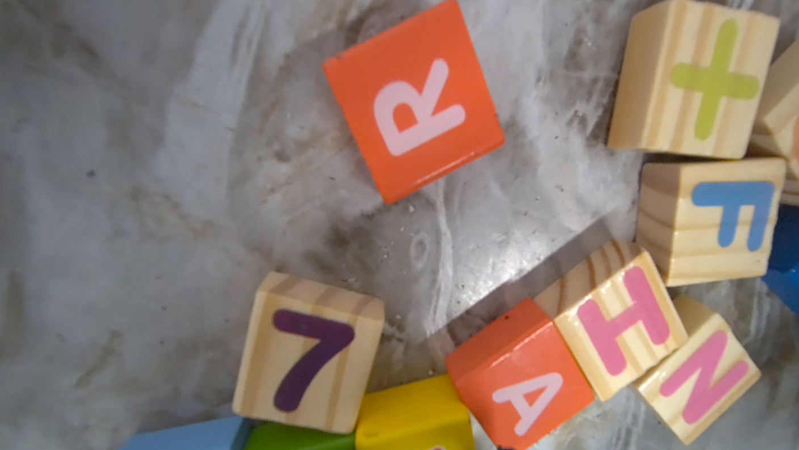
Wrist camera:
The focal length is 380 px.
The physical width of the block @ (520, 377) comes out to 2.9 cm.
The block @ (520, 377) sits 9.9 cm from the camera.
